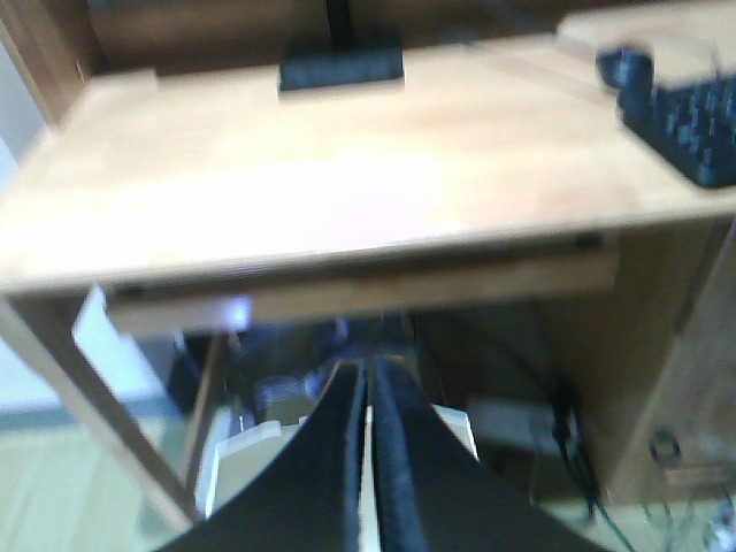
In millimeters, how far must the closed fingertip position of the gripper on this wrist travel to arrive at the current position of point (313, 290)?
490

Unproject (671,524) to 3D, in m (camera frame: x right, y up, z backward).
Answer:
(0.560, -0.493, -1.073)

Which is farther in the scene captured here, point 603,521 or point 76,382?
point 603,521

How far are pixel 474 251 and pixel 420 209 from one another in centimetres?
7.8

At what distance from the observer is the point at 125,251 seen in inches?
22.08

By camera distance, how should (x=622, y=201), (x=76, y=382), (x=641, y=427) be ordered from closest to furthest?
(x=622, y=201), (x=76, y=382), (x=641, y=427)

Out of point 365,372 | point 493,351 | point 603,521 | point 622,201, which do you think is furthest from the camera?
point 493,351

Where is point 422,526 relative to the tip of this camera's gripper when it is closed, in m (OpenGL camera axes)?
(0.006, 0.001, 0.057)

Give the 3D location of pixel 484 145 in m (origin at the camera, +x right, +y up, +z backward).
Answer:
(0.128, 0.127, -0.633)

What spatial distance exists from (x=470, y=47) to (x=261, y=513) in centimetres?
83.9

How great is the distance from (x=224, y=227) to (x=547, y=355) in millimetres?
966

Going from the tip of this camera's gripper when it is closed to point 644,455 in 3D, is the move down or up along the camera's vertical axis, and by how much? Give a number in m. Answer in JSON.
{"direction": "down", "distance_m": 0.288}

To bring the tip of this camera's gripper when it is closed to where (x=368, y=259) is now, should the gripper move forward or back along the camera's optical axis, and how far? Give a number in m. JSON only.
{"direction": "forward", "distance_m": 0.438}

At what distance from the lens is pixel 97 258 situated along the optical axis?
55.8 centimetres

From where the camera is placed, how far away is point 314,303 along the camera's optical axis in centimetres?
61.8

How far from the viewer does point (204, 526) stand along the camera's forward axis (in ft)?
0.22

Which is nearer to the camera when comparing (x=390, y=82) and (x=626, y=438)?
(x=390, y=82)

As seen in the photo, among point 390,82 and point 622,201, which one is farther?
point 390,82

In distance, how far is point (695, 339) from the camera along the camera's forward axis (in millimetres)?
697

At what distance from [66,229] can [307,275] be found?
25.5 cm

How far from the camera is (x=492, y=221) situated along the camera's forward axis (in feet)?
1.77

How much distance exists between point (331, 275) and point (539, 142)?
271 millimetres

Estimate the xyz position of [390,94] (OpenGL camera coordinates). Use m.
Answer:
(0.027, 0.214, -0.741)

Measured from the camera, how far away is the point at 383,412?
0.317 feet

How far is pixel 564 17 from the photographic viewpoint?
0.87 m

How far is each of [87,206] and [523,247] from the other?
46.9 centimetres

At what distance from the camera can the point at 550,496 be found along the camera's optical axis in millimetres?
1130
